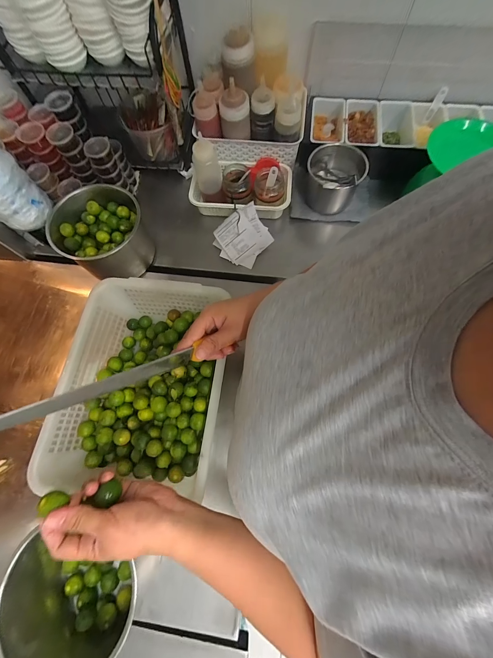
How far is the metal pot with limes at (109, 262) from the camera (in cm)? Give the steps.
Endpoints: (46, 238), (152, 239)
Real span ≈ 22.8 cm
Apparent span = √((152 − 46)² + (239 − 238)²) = 106 px
Focal length ≈ 260 px
Depth = focal length × real span ÷ apparent span = 260 × 22.8 ÷ 106 = 55.9 cm
